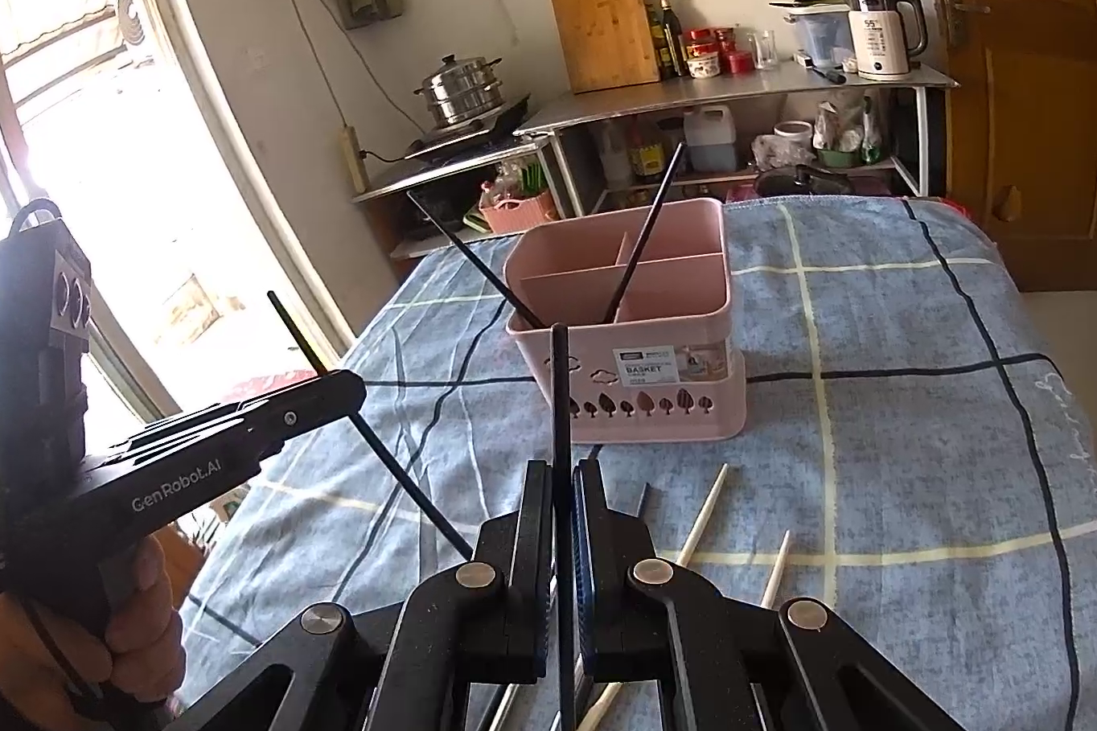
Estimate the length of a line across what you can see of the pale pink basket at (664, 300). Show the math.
True span ≈ 17.1 cm
Edges: (609, 212), (640, 442)
Apparent span = √((640 − 609)² + (442 − 212)²) = 232 px
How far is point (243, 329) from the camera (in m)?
3.028
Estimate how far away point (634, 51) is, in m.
1.363
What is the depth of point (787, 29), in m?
1.201
